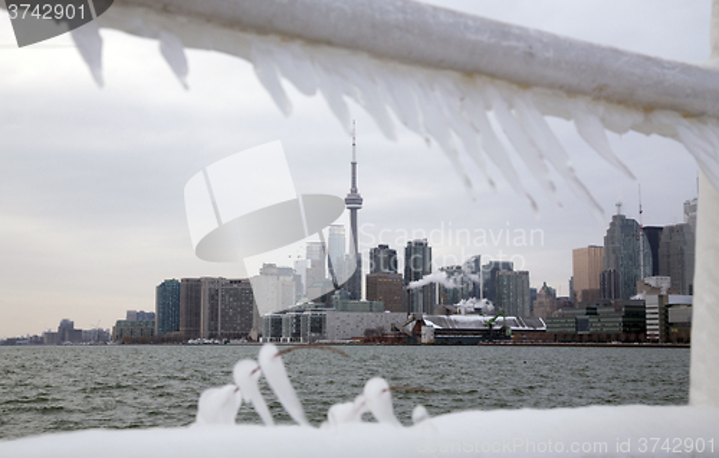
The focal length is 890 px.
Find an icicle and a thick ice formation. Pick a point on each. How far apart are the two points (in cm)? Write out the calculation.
Icicle: at (493, 143), depth ~ 103.4 cm
Thick ice formation: at (281, 382), depth ~ 106.7 cm
Offset across the image ~ 37.9 cm
Depth offset = 106.7 - 103.4 = 3.3 cm
Straight-line distance = sqrt(offset across the image**2 + depth offset**2) = sqrt(37.9**2 + 3.3**2) = 38.0 cm
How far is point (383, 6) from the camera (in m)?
0.969
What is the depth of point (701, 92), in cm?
115.4
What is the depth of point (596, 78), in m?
1.075
